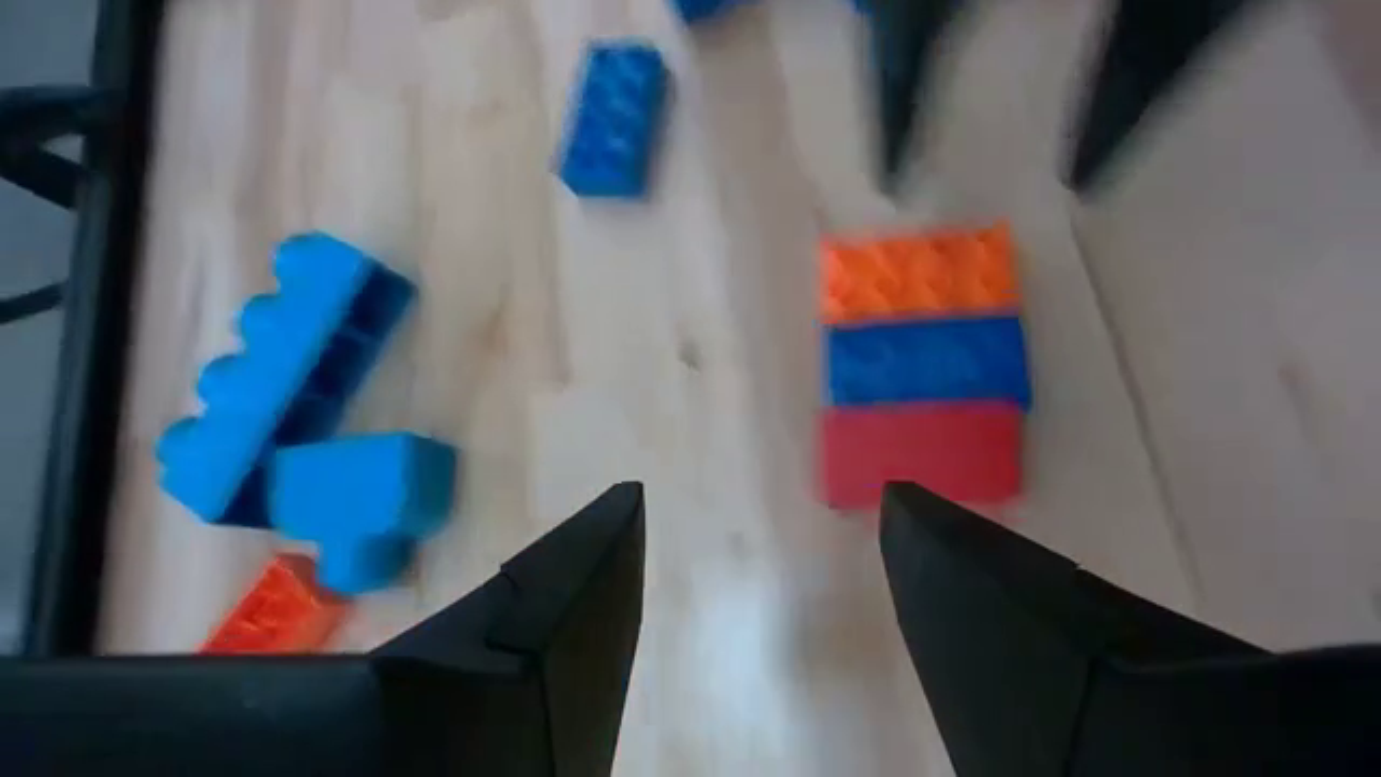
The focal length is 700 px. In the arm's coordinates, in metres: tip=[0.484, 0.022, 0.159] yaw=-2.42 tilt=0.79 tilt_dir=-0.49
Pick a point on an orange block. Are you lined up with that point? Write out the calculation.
Orange block: pixel (937, 273)
Where the gripper would land if lowered straight down: (871, 599)
Error right in the image ≈ 0.035 m
Error up in the image ≈ 0.103 m
Image right, in the arm's axes = (cos(yaw), sin(yaw)) = (cos(-2.42), sin(-2.42)) = (-0.751, -0.661)
Image up, in the arm's axes = (-sin(yaw), cos(yaw)) = (0.661, -0.751)
Move = error right * image right + error up * image up = 0.035 * (-0.751, -0.661) + 0.103 * (0.661, -0.751) = (0.042, -0.100) m
Goal = tip + move = (0.484, 0.022) + (0.042, -0.100) = (0.526, -0.078) m
Distance to move = sqrt(0.042^2 + (-0.100)^2) = 0.108 m
Lined up (within 0.02 m)? 0.108 >= 0.02, so no
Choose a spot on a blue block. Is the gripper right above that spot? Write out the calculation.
Blue block: pixel (275, 389)
Where the gripper would land if lowered straight down: (871, 599)
Error right in the image ≈ -0.229 m
Error up in the image ≈ 0.086 m
Image right, in the arm's axes = (cos(yaw), sin(yaw)) = (cos(-2.42), sin(-2.42)) = (-0.751, -0.661)
Image up, in the arm's axes = (-sin(yaw), cos(yaw)) = (0.661, -0.751)
Move = error right * image right + error up * image up = -0.229 * (-0.751, -0.661) + 0.086 * (0.661, -0.751) = (0.229, 0.087) m
Goal = tip + move = (0.484, 0.022) + (0.229, 0.087) = (0.713, 0.109) m
Distance to move = sqrt(0.229^2 + 0.087^2) = 0.245 m
Lined up (within 0.02 m)? 0.245 >= 0.02, so no
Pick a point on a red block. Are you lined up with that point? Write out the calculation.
Red block: pixel (941, 445)
Where the gripper would land if lowered straight down: (871, 599)
Error right in the image ≈ 0.029 m
Error up in the image ≈ 0.042 m
Image right, in the arm's axes = (cos(yaw), sin(yaw)) = (cos(-2.42), sin(-2.42)) = (-0.751, -0.661)
Image up, in the arm's axes = (-sin(yaw), cos(yaw)) = (0.661, -0.751)
Move = error right * image right + error up * image up = 0.029 * (-0.751, -0.661) + 0.042 * (0.661, -0.751) = (0.006, -0.051) m
Goal = tip + move = (0.484, 0.022) + (0.006, -0.051) = (0.490, -0.029) m
Distance to move = sqrt(0.006^2 + (-0.051)^2) = 0.051 m
Lined up (within 0.02 m)? 0.051 >= 0.02, so no
